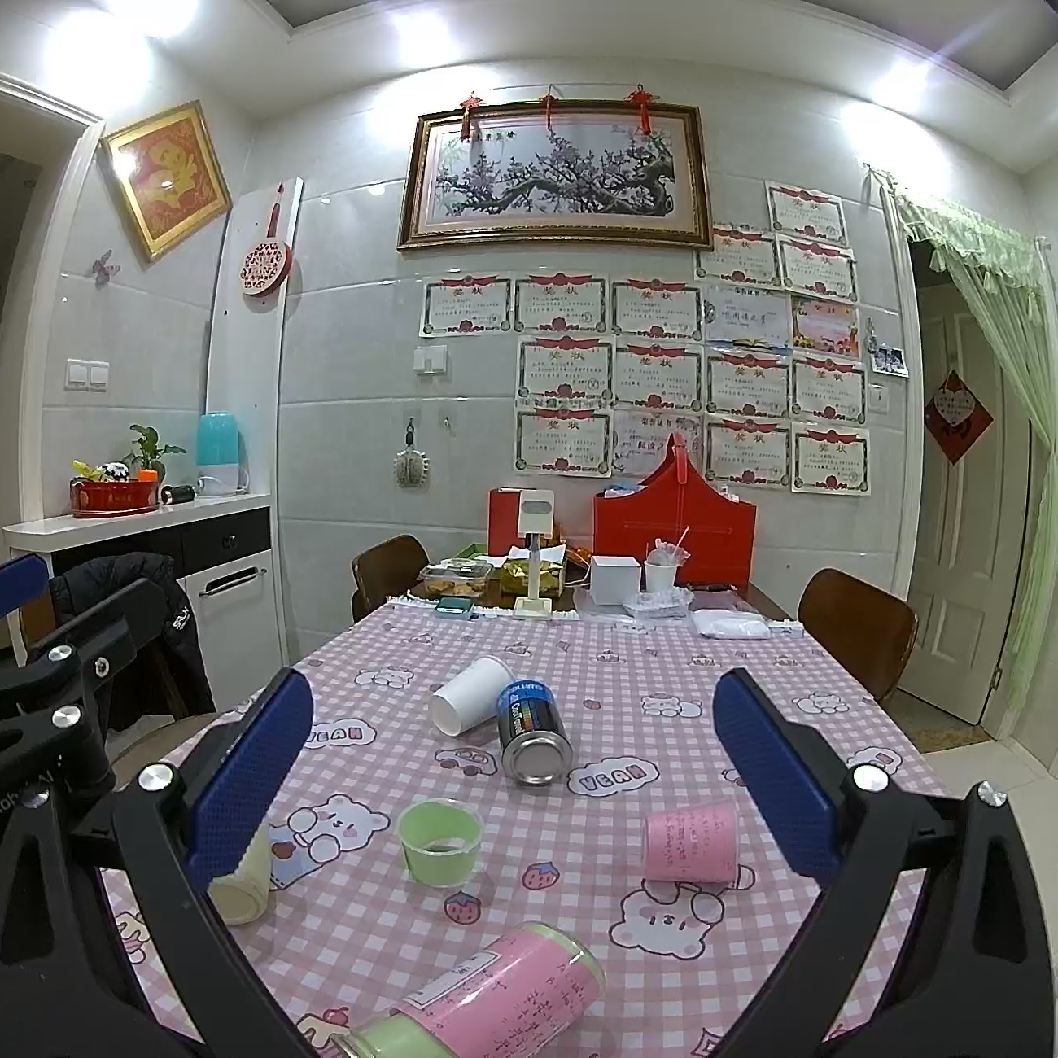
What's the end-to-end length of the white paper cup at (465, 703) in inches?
4.0 in

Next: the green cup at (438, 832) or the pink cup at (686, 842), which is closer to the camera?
the pink cup

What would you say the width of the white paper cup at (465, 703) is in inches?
2.3 in

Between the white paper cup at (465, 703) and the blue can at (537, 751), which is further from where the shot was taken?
the white paper cup

